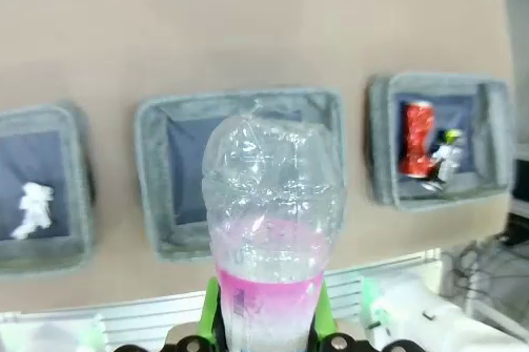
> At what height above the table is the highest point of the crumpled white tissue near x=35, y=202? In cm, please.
3.2
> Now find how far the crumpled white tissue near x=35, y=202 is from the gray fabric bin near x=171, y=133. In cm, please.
22.6
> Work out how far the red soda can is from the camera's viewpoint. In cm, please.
58.3
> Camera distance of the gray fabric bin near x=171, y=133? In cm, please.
54.1
